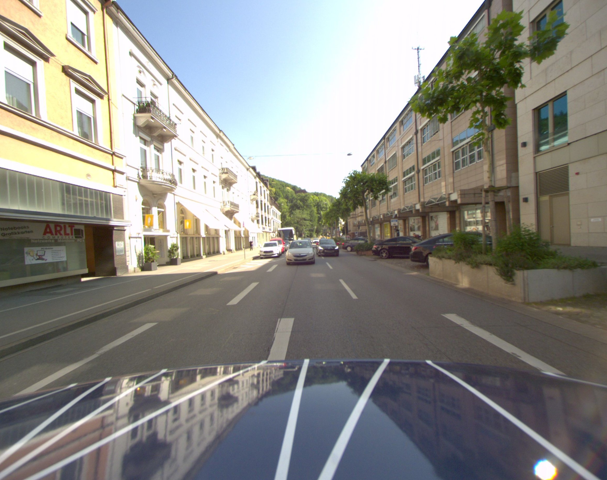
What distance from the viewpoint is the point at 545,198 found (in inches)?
517

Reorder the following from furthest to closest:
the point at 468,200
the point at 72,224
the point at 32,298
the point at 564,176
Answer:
the point at 468,200 > the point at 564,176 > the point at 72,224 > the point at 32,298

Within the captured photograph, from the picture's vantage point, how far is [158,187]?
49.8 ft

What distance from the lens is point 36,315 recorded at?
6.15 m

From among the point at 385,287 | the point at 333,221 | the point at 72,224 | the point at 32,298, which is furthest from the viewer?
the point at 333,221

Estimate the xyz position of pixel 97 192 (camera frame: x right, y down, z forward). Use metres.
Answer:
(-9.79, -2.27, 11.47)

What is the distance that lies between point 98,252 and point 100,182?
349cm

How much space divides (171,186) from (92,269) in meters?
7.74

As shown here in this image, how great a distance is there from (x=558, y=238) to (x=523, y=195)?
3.16 metres

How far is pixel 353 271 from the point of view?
38.1 feet

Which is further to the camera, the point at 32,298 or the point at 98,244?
the point at 98,244

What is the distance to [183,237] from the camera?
63.3 feet

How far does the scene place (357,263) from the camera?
50.0ft

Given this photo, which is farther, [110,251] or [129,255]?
[129,255]

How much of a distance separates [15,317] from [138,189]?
10.3 metres

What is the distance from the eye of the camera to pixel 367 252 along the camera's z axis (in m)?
19.2

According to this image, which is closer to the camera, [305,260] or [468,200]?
[305,260]

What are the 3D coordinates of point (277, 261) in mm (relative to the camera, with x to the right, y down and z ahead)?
(-2009, 1650, 18515)

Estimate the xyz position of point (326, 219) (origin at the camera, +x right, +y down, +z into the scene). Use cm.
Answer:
(530, -458, 5398)

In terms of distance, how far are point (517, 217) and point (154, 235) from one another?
23608 mm

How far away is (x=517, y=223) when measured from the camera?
15100 millimetres

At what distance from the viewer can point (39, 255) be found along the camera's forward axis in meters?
9.04

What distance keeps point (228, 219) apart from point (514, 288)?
2653 cm
